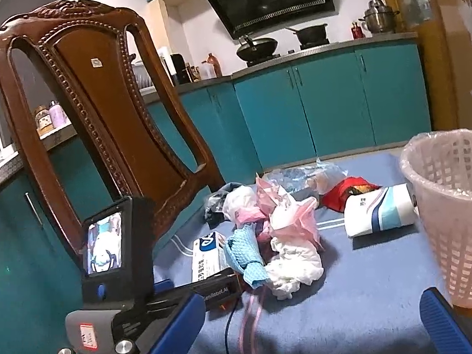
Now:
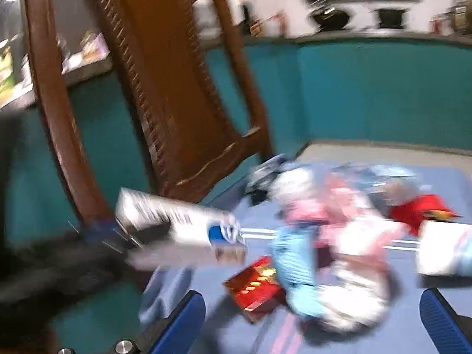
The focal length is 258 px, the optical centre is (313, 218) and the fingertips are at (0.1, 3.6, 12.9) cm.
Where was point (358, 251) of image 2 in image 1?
[283, 226]
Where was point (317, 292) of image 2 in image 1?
[262, 266]
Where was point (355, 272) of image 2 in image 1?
[287, 243]
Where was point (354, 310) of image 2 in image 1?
[293, 273]
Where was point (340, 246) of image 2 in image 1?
[271, 227]
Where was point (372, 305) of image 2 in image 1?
[307, 266]
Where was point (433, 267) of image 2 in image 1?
[357, 229]
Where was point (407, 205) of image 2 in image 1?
[334, 189]
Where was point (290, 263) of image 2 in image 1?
[238, 250]
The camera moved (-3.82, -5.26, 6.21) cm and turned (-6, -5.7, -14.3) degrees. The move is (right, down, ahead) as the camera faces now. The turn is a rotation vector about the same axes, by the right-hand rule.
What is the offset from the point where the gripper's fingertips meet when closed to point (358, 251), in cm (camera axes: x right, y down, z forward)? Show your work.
Match in image 1: (283, 226)
Lens distortion: small
Corrected for the turn = (283, 226) rotated by (6, 5.7, 14.3) degrees = (311, 195)
Parallax in y = 195 − 251 = -56 px
Pixels from centre = 195 − 218 = -23 px
Depth = (focal length × move down − pixels from centre × move ahead) ÷ parallax = (258 × (-5.26) − (-23) × 6.21) ÷ (-56) = (-1357.08 − (-142.83)) ÷ (-56) = -1214.25 ÷ (-56) = 21.7 cm
Right of the camera = (x − centre x) × depth ÷ focal length = (358 − 313) × 21.7 ÷ 258 = 3.8 cm
Down from the camera = (y − centre y) × depth ÷ focal length = (251 − 218) × 21.7 ÷ 258 = 2.8 cm
From the fingertips = (right, down, depth) − fingertips = (3.8, 2.8, 21.7) − (0.1, 3.6, 12.9) = (3.7, -0.8, 8.8) cm
Between the fingers? no
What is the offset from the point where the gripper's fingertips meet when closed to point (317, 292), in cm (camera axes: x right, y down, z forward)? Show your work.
Match in image 1: (262, 266)
Lens distortion: small
Corrected for the turn = (262, 266) rotated by (6, 5.7, 14.3) degrees = (282, 228)
Parallax in y = 228 − 292 = -64 px
Pixels from centre = 228 − 218 = 10 px
Depth = (focal length × move down − pixels from centre × move ahead) ÷ parallax = (258 × (-5.26) − 10 × 6.21) ÷ (-64) = (-1357.08 − 62.1) ÷ (-64) = -1419.18 ÷ (-64) = 22.2 cm
Right of the camera ≈ 0.3 cm
Down from the camera ≈ 6.6 cm
From the fingertips = (right, down, depth) − fingertips = (0.3, 6.6, 22.2) − (0.1, 3.6, 12.9) = (0.2, 3.0, 9.3) cm
Between the fingers? no
